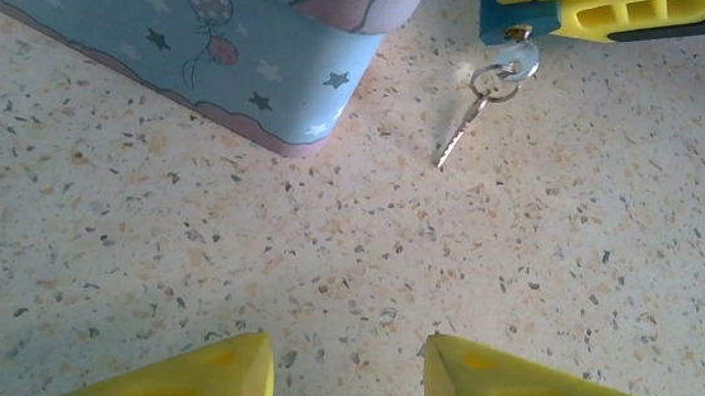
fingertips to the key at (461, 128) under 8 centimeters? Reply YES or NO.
NO

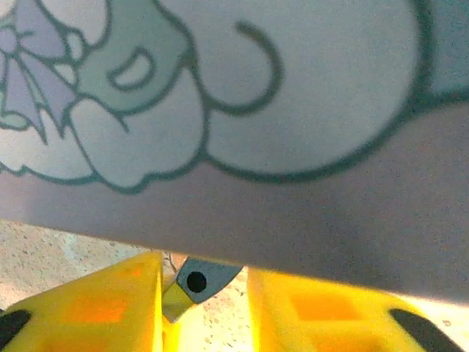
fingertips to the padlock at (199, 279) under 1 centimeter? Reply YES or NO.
NO

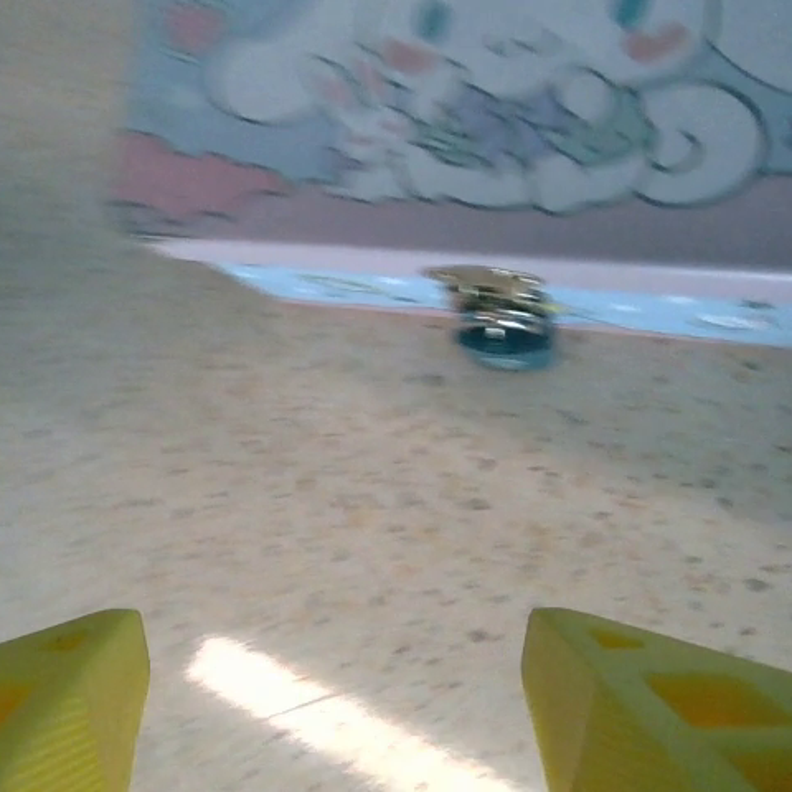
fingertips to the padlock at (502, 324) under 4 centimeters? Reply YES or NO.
NO

